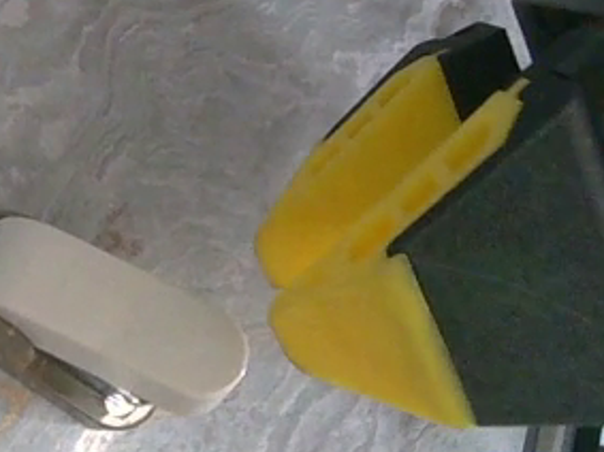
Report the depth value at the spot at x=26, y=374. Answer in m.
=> 0.198m
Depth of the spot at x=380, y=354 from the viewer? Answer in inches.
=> 6.0in
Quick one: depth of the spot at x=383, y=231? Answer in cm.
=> 15.1cm
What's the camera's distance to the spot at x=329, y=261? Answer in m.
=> 0.160m
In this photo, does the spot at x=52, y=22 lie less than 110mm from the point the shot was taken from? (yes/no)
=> no
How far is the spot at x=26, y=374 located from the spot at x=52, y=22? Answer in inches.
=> 3.8in
